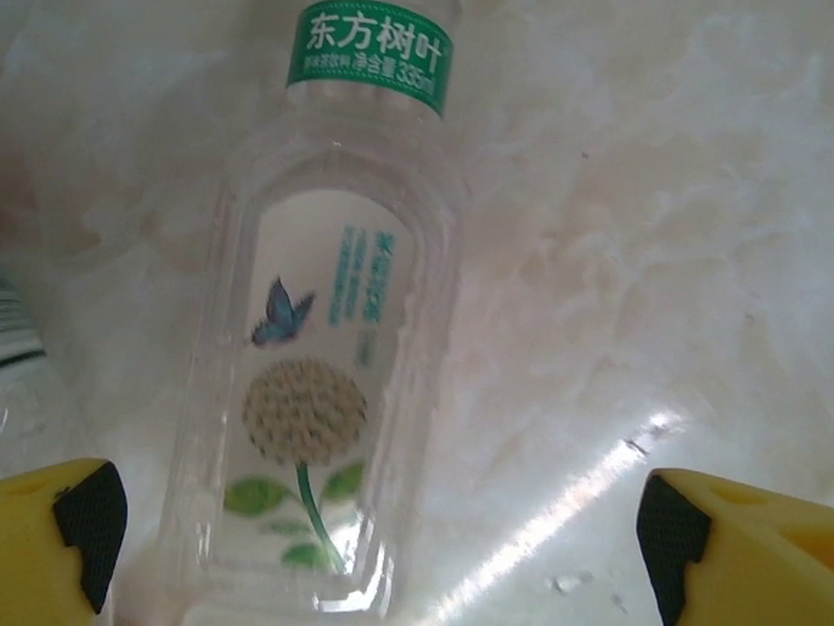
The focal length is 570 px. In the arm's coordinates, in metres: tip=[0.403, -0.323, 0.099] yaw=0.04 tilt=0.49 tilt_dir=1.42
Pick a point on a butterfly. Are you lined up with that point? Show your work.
Butterfly: at (283, 314)
Going straight down, the gripper lands at: (371, 459)
Offset right in the image ≈ -0.018 m
Offset up in the image ≈ 0.030 m
Image right, in the arm's axes = (cos(yaw), sin(yaw)) = (cos(0.04), sin(0.04)) = (0.999, 0.040)
Image up, in the arm's axes = (-sin(yaw), cos(yaw)) = (-0.040, 0.999)
Move = offset right × image right + offset up × image up = -0.018 × (0.999, 0.040) + 0.030 × (-0.040, 0.999) = (-0.019, 0.029) m
Target = tip + move = (0.403, -0.323) + (-0.019, 0.029) = (0.384, -0.294) m
Length of the move = √((-0.019)² + 0.029²) = 0.035 m
Lined up (within 0.02 m)? 0.035 ≥ 0.02, so no
